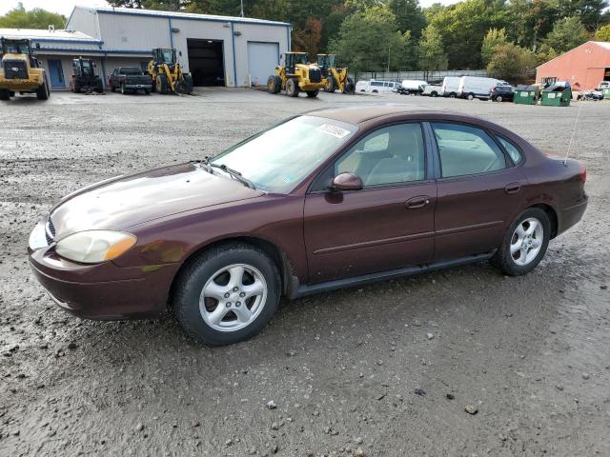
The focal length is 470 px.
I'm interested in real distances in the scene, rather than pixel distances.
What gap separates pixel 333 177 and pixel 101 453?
213 centimetres

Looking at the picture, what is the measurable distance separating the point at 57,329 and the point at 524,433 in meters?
2.97

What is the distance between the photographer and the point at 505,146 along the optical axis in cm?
411

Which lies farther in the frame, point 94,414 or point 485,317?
point 485,317

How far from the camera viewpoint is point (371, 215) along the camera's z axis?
340 cm

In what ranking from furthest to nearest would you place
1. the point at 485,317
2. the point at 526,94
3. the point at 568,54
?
the point at 568,54, the point at 526,94, the point at 485,317

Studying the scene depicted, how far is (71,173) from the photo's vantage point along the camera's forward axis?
7.78m

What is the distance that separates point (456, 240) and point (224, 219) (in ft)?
6.40

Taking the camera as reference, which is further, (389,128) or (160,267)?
(389,128)

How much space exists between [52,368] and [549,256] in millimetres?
4507

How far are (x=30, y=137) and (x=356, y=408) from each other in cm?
1164

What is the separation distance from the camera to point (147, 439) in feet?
7.66

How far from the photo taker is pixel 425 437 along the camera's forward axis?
7.88 ft

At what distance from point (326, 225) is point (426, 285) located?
1.31 m

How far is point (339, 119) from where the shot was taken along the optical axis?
3.76 meters

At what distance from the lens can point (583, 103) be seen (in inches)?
1524

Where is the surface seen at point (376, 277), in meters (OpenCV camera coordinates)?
(0.55, 0.37, 3.59)

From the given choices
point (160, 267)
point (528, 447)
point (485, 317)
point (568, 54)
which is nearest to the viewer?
point (528, 447)

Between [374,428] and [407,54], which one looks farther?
[407,54]

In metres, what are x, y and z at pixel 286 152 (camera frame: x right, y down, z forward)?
(-0.15, -0.59, 3.68)

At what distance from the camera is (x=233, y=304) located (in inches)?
120

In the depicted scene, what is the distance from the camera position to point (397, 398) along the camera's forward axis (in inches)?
105

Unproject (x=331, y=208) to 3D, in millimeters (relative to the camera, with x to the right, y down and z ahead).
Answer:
(181, -135, 3258)
